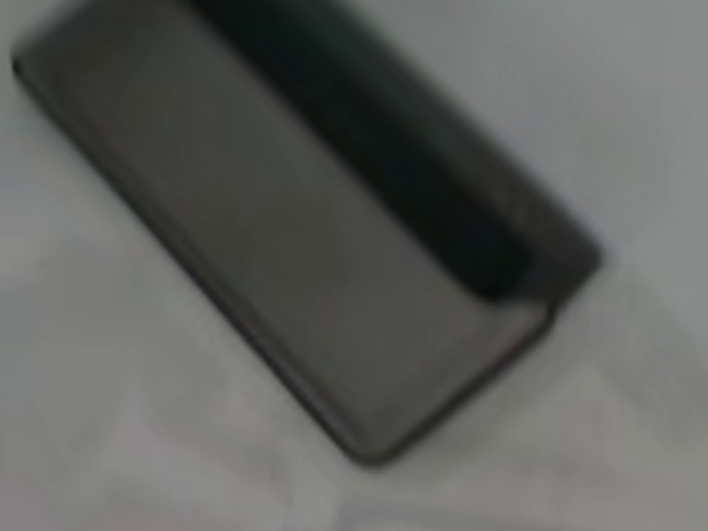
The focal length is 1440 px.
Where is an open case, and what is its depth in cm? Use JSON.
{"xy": [299, 232], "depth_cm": 40.1}
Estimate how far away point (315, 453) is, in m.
0.382
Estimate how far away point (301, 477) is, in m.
0.380
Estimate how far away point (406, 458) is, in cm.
37.6
